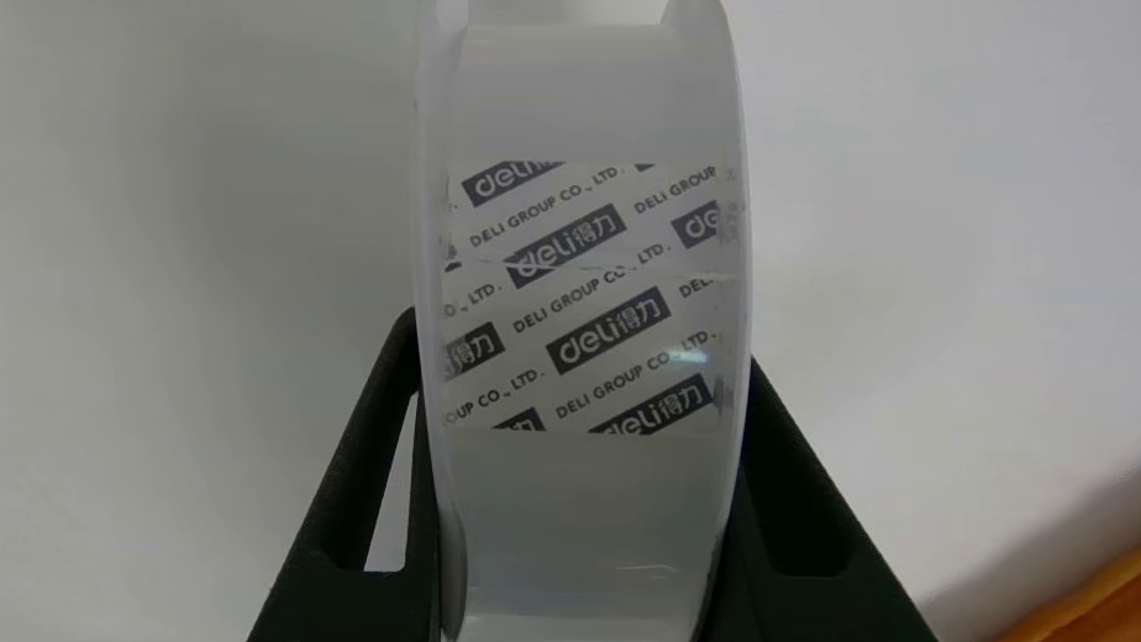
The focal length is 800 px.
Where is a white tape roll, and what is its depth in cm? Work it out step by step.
Location: (579, 172)
Endpoints: (419, 332), (747, 332)
Size in the image = 747 - 419 = 328 px
Physical size ≈ 3.3 cm
Distance = focal length * physical size / size in the image = 800 * 3.3 / 328 = 8.0 cm
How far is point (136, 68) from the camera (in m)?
0.192
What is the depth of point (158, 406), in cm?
20.5
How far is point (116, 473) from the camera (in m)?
0.208
